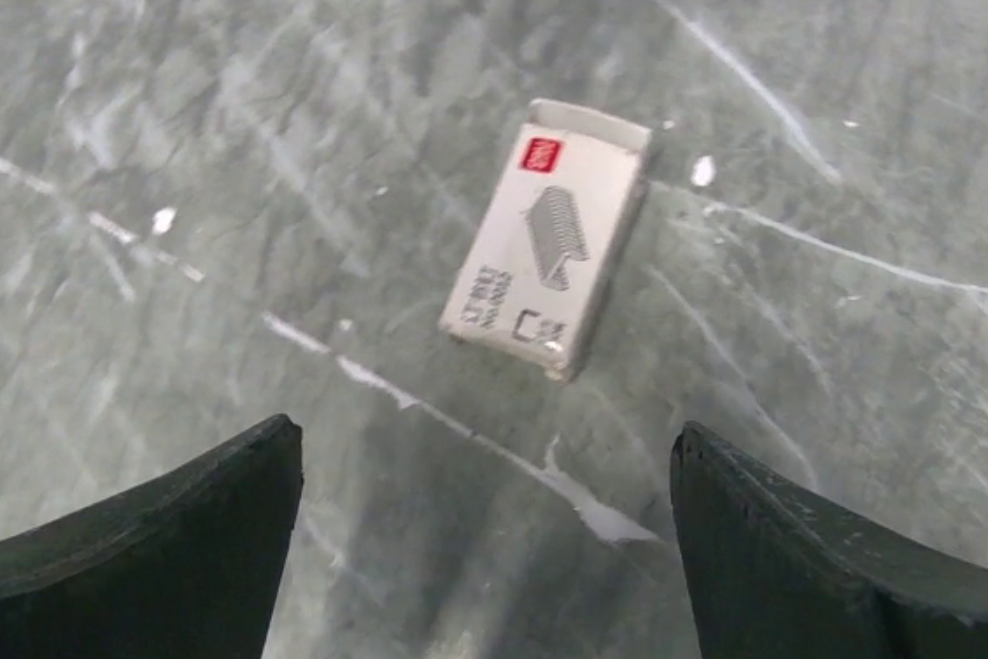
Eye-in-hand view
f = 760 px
### Could a parallel gripper set to 5 cm close around the small white staple box? Yes or no?
Yes

### depth of the small white staple box
Somewhere near 16.7 cm.

### Compute the real length of the small white staple box.
Looks like 6.1 cm.

